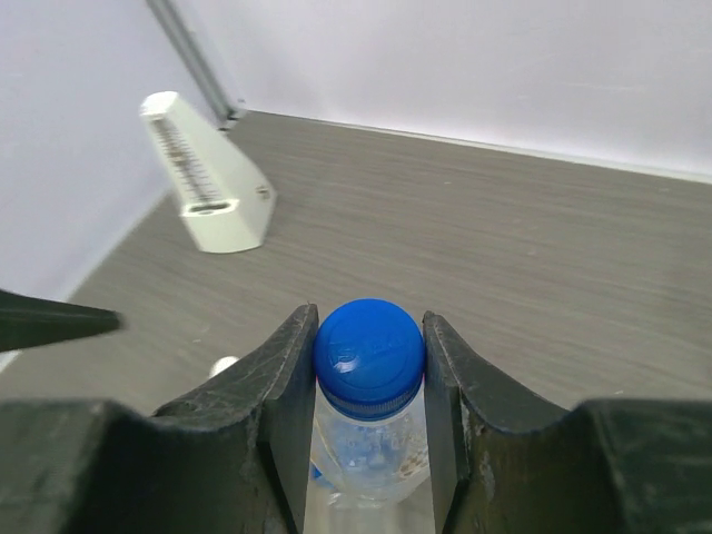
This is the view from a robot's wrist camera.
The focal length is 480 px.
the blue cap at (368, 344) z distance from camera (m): 0.13
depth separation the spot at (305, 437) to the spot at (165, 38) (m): 0.67
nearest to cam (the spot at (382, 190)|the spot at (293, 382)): spot at (293, 382)
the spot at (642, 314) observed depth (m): 0.43
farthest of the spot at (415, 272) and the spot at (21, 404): spot at (415, 272)
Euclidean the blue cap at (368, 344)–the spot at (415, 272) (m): 0.42
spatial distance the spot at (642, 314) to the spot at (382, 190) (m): 0.34
